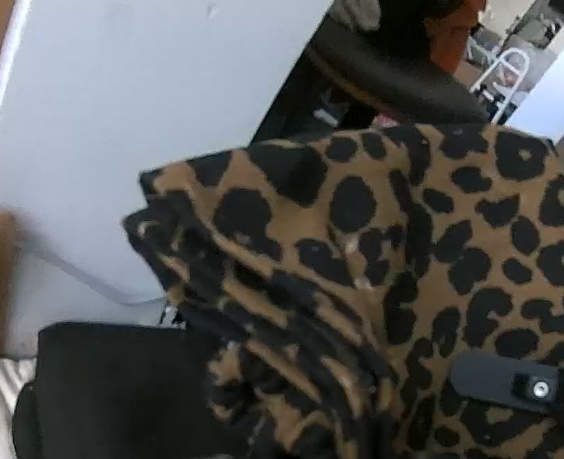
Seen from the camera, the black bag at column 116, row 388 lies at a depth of 463 mm.
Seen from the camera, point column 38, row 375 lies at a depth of 452 mm.
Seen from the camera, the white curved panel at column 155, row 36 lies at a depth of 382 mm.
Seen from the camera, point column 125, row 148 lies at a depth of 445 mm.
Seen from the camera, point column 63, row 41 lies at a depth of 354 mm.
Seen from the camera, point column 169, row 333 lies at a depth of 538 mm.
